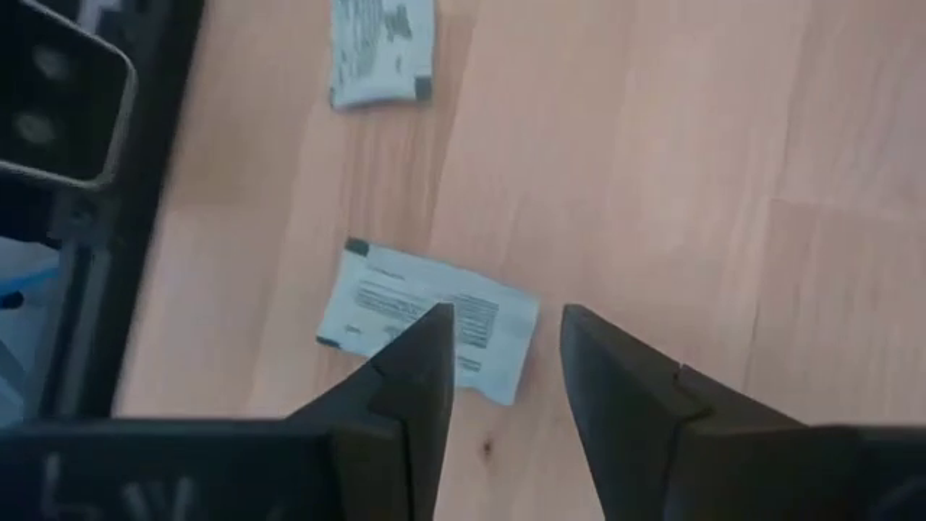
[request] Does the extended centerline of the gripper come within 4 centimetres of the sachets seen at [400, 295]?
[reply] Yes
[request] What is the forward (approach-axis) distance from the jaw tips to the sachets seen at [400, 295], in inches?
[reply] Ignoring sideways offset, the sachets seen at [400, 295] is ahead of the fingertips along the gripper's pointing direction by 1.2 inches.
